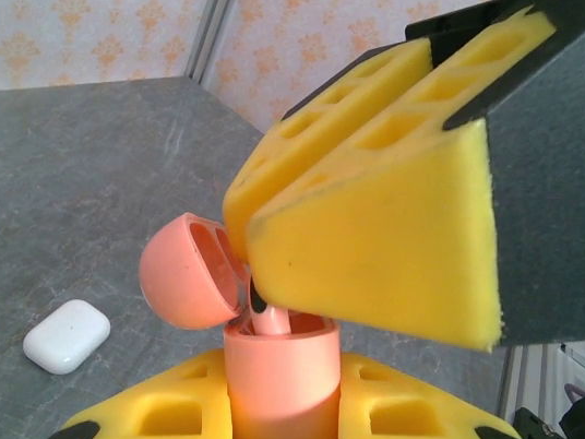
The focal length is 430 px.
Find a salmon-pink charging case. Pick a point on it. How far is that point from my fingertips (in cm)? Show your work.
Where the fingertips would meet: pixel (285, 377), depth ≈ 9.4 cm
Salmon-pink charging case: pixel (191, 272), depth ≈ 7.0 cm
Forward = object depth − fingertip depth = 7.0 − 9.4 = -2.4 cm
Right of the fingertips ≈ -1.6 cm
Down from the fingertips ≈ -2.6 cm
Distance = √(forward² + right² + down²) = √((-2.4)² + (-1.6)² + (-2.6)²) = 3.9 cm
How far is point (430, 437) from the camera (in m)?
0.068
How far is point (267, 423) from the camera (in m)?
0.071
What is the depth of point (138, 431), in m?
0.073
